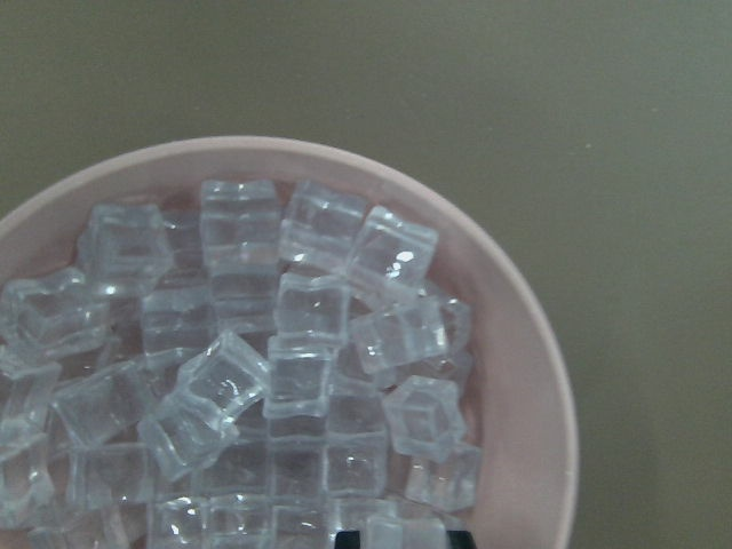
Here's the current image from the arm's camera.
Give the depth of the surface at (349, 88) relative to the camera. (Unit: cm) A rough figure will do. 25
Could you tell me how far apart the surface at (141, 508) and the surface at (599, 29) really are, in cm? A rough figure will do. 30
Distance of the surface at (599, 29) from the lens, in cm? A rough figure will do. 27
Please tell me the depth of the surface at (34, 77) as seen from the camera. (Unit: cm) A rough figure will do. 23
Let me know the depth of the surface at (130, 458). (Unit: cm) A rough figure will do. 18
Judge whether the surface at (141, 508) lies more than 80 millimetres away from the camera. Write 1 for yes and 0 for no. 1
